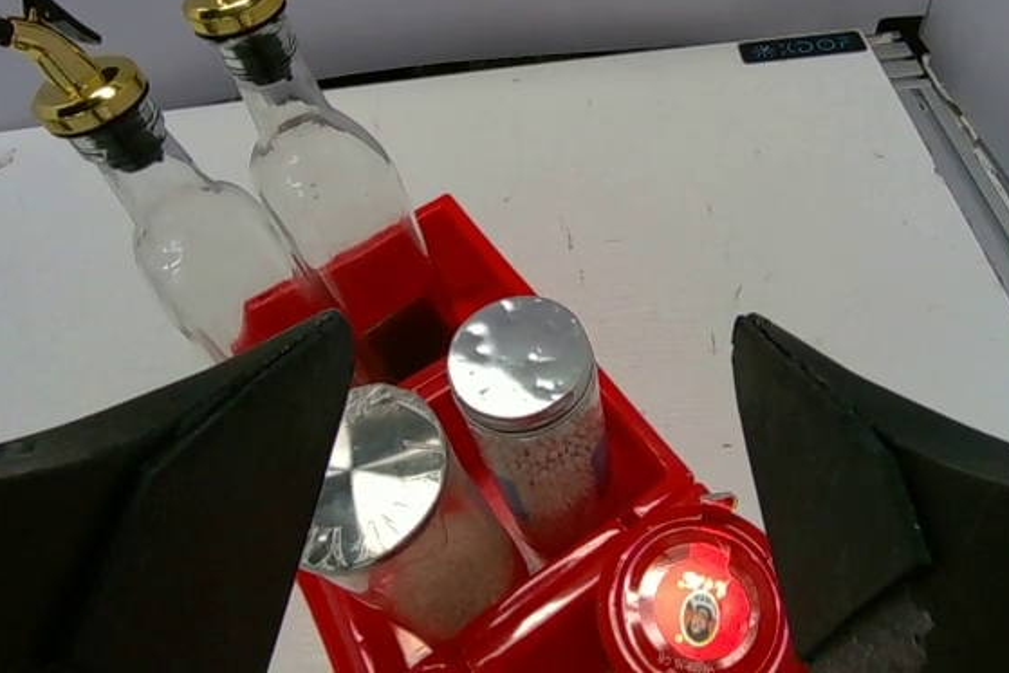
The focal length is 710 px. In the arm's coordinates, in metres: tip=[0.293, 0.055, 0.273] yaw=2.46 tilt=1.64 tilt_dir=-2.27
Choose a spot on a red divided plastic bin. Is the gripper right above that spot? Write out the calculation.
Red divided plastic bin: pixel (544, 626)
Going straight down, the gripper lands at: (605, 548)
Error right in the image ≈ -0.031 m
Error up in the image ≈ -0.007 m
Image right, in the arm's axes = (cos(yaw), sin(yaw)) = (cos(2.46), sin(2.46)) = (-0.777, 0.630)
Image up, in the arm's axes = (-sin(yaw), cos(yaw)) = (-0.630, -0.777)
Move = error right · image right + error up · image up = -0.031 · (-0.777, 0.630) + (-0.007) · (-0.630, -0.777) = (0.028, -0.014) m
Target = tip + move = (0.293, 0.055) + (0.028, -0.014) = (0.321, 0.041) m
Length of the move = √(0.028² + (-0.014)²) = 0.031 m
Lined up (within 0.02 m)? 0.031 ≥ 0.02, so no
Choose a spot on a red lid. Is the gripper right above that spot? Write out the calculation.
Red lid: pixel (688, 596)
Going straight down, the gripper lands at: (605, 548)
Error right in the image ≈ 0.027 m
Error up in the image ≈ -0.017 m
Image right, in the arm's axes = (cos(yaw), sin(yaw)) = (cos(2.46), sin(2.46)) = (-0.777, 0.630)
Image up, in the arm's axes = (-sin(yaw), cos(yaw)) = (-0.630, -0.777)
Move = error right · image right + error up · image up = 0.027 · (-0.777, 0.630) + (-0.017) · (-0.630, -0.777) = (-0.010, 0.030) m
Target = tip + move = (0.293, 0.055) + (-0.010, 0.030) = (0.283, 0.085) m
Length of the move = √((-0.010)² + 0.030²) = 0.032 m
Lined up (within 0.02 m)? 0.032 ≥ 0.02, so no
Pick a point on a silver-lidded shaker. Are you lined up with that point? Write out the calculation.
Silver-lidded shaker: pixel (520, 365)
Going straight down, the gripper lands at: (605, 548)
Error right in the image ≈ -0.029 m
Error up in the image ≈ 0.066 m
Image right, in the arm's axes = (cos(yaw), sin(yaw)) = (cos(2.46), sin(2.46)) = (-0.777, 0.630)
Image up, in the arm's axes = (-sin(yaw), cos(yaw)) = (-0.630, -0.777)
Move = error right · image right + error up · image up = -0.029 · (-0.777, 0.630) + 0.066 · (-0.630, -0.777) = (-0.019, -0.070) m
Target = tip + move = (0.293, 0.055) + (-0.019, -0.070) = (0.274, -0.015) m
Length of the move = √((-0.019)² + (-0.070)²) = 0.073 m
Lined up (within 0.02 m)? 0.073 ≥ 0.02, so no
